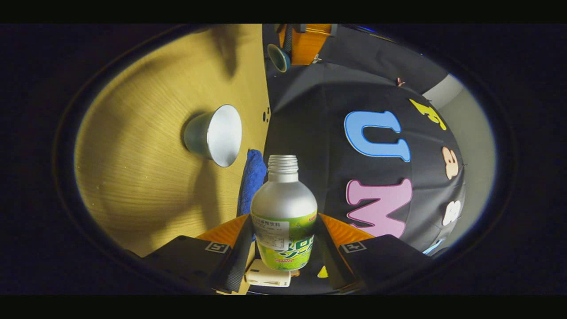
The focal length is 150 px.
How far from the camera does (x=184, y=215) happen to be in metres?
0.12

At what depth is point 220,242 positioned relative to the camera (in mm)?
79

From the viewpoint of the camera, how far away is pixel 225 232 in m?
0.09

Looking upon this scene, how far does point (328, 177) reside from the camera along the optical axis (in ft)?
1.69

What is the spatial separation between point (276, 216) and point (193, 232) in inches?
4.60

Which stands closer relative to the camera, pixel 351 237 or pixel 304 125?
pixel 351 237

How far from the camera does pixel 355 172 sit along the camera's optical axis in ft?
1.62

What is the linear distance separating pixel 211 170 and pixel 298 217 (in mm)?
141

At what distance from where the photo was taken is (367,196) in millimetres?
454

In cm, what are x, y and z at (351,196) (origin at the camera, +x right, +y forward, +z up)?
(25.1, 47.0, -14.1)

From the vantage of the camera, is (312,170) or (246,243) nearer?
(246,243)

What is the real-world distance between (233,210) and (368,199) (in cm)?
46.3

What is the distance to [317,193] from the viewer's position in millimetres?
505

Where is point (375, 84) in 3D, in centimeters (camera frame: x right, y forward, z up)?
(53.8, 58.2, 52.7)

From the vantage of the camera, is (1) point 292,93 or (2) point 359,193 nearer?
(2) point 359,193

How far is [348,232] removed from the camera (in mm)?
92

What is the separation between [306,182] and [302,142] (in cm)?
18.5

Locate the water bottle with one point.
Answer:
(283,213)
